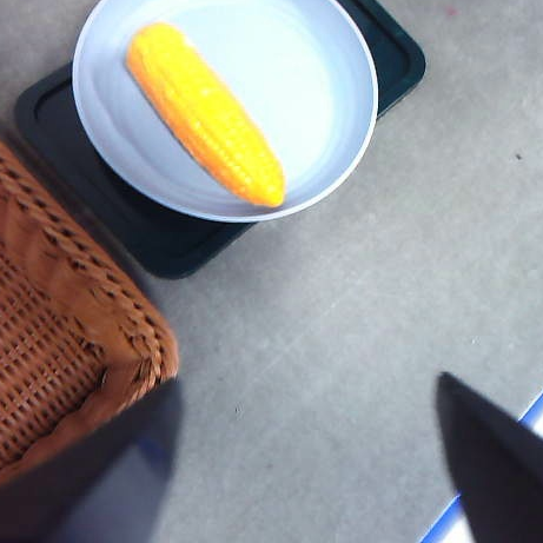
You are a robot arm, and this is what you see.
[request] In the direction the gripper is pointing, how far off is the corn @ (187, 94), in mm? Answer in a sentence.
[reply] In the gripper's forward direction, the gap from the tips to the corn @ (187, 94) measures 253 millimeters.
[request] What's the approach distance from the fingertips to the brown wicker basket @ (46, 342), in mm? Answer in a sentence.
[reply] The approach depth from the fingertips to the brown wicker basket @ (46, 342) is about 177 millimeters.
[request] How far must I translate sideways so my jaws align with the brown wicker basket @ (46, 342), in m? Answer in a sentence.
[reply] The sideways correction needed to align the end effector with the brown wicker basket @ (46, 342) is 0.158 meters left.
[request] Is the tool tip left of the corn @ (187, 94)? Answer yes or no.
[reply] No.
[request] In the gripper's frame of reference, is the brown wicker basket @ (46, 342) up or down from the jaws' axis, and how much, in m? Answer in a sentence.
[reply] The up/down offset of the brown wicker basket @ (46, 342) from the tool axis, in the gripper's own frame, is 0.086 meters down.
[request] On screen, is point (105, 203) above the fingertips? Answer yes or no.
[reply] Yes.
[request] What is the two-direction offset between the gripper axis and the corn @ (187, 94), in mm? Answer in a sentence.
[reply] The sideways and vertical offset from the gripper's axis to the corn @ (187, 94) is 79 millimeters left and 51 millimeters up.
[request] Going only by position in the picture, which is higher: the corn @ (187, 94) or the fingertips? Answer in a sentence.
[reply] In the picture, the corn @ (187, 94) appears higher than the fingertips.
